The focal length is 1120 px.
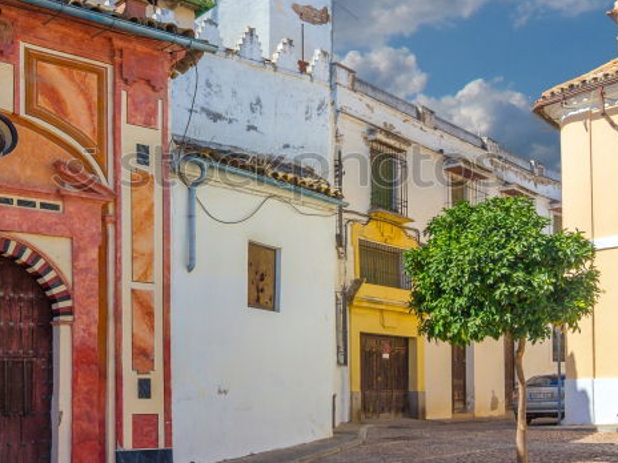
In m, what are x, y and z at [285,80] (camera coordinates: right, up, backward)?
(-0.47, 3.04, -22.32)

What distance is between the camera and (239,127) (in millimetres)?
21348

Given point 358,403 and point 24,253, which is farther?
point 358,403

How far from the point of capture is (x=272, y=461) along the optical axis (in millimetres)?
13539

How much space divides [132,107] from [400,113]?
13839 mm

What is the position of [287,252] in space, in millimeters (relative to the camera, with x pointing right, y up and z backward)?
(-307, -282, -15518)

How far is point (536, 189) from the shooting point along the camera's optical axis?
32266 millimetres

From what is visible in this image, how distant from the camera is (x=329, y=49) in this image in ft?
80.9

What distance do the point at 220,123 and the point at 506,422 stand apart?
350 inches

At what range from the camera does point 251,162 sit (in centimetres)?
1477

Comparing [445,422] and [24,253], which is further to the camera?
[445,422]

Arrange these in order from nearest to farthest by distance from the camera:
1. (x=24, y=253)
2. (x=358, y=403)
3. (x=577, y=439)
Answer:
(x=24, y=253) < (x=577, y=439) < (x=358, y=403)

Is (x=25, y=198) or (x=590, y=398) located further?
(x=590, y=398)

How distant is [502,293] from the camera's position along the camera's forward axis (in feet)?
39.5

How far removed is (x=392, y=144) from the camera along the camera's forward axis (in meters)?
24.8

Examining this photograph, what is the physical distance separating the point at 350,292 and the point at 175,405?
1030 centimetres

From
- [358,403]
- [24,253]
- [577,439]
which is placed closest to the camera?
[24,253]

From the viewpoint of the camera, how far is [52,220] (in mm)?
11651

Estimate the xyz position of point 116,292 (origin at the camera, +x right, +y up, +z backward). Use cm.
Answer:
(-210, -66, -1219)

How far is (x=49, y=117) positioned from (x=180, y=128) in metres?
8.42

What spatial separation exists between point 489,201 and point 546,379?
11633mm

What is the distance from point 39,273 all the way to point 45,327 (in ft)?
2.03

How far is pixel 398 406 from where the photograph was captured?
81.7ft
